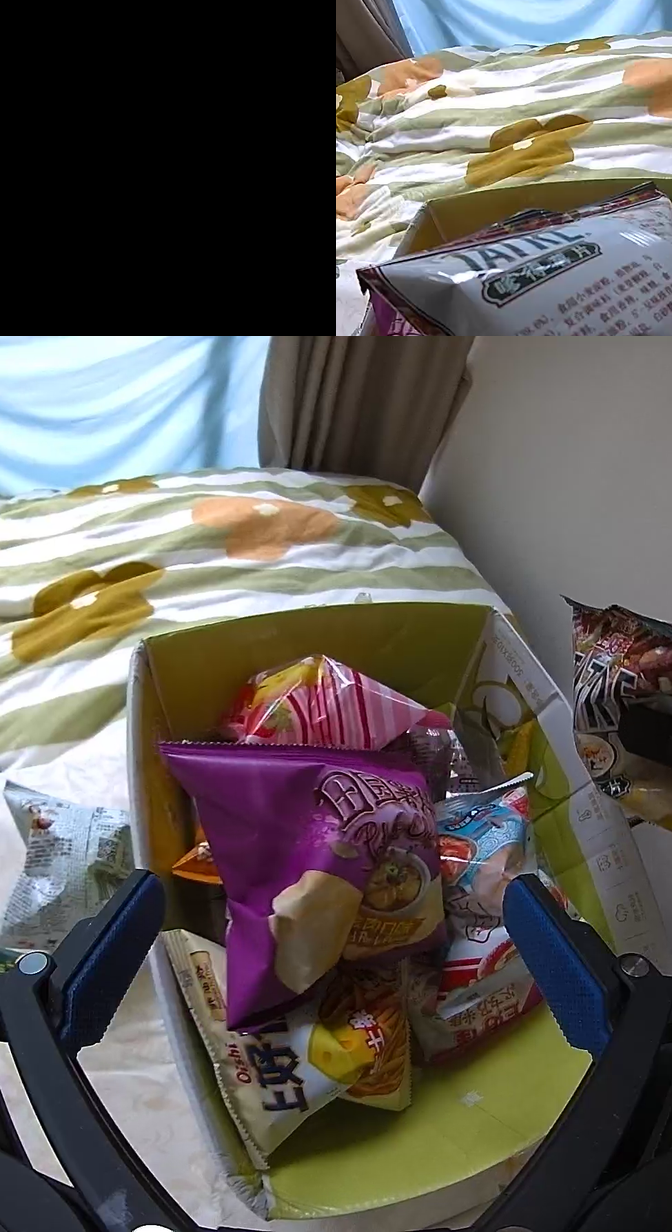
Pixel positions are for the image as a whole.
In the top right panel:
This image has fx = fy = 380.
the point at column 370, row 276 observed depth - 0.09 meters.
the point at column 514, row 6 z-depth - 1.41 meters.
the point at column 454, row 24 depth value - 1.54 meters.
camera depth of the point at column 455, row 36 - 1.58 meters.
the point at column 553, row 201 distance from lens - 0.29 meters.
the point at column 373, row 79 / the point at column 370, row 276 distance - 1.38 meters.
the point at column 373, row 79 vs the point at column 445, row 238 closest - The point at column 445, row 238.
